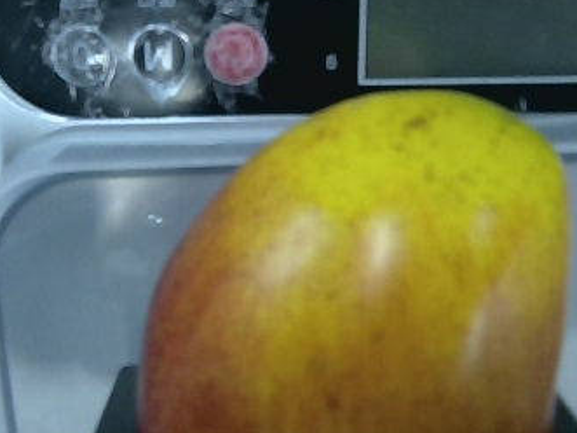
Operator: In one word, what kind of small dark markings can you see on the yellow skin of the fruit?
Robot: Speckles
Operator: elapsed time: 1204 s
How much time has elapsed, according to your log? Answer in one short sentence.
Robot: 1204 seconds have elapsed.
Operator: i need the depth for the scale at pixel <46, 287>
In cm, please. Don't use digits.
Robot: seventeen centimetres
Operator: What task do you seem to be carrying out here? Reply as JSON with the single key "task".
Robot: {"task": "placing a mango on a scale or picking it up from it"}
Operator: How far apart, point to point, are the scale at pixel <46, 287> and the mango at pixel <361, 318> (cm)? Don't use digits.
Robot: nine centimetres
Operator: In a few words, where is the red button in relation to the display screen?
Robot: To the left of it
